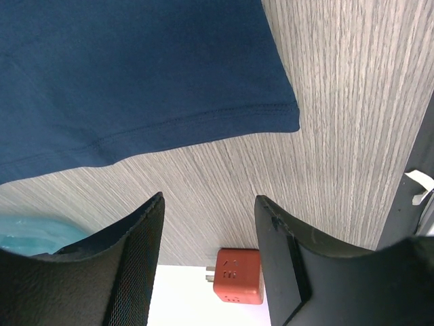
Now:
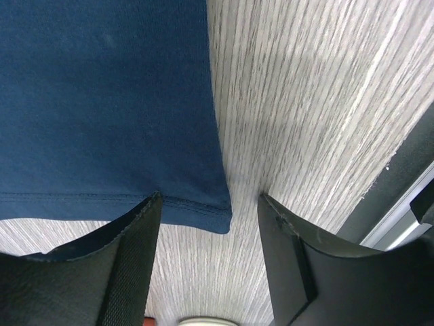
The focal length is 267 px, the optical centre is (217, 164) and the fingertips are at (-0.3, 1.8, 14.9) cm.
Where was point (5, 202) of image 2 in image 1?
[120, 142]
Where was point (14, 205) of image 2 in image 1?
[127, 143]
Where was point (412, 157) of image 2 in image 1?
out of view
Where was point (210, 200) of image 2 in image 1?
[276, 97]
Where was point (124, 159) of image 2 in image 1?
[197, 76]
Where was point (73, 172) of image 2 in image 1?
[161, 99]
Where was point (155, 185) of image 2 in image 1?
[226, 96]
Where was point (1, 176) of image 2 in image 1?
[115, 118]
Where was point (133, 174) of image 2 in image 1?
[206, 90]
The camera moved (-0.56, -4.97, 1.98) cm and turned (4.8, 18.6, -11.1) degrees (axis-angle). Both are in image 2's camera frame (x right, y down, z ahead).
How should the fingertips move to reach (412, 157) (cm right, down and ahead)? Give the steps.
Match in image 1: out of view, so can't triangulate
Depth ≈ 13.8 cm
Right of the camera = (x - centre x) · depth / focal length = (412 - 217) · 13.8 / 267 = 10.1 cm
Down from the camera = (y - centre y) · depth / focal length = (157 - 164) · 13.8 / 267 = -0.4 cm
From the fingertips = (right, down, depth) - fingertips = (10.1, -0.4, 13.8) - (-0.3, 1.8, 14.9) = (10.4, -2.2, -1.1) cm
Between the fingers? no
